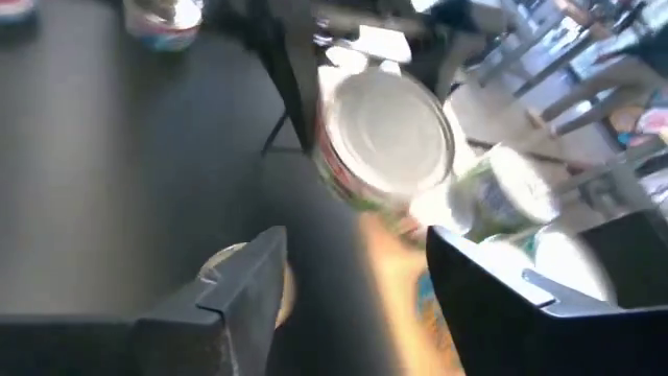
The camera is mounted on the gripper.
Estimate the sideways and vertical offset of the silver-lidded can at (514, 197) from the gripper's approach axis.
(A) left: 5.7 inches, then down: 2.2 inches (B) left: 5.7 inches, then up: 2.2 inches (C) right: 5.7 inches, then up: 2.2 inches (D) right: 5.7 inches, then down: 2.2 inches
D
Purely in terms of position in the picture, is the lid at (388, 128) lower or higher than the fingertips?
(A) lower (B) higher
B
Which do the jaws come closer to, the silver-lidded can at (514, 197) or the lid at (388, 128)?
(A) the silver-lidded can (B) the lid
B
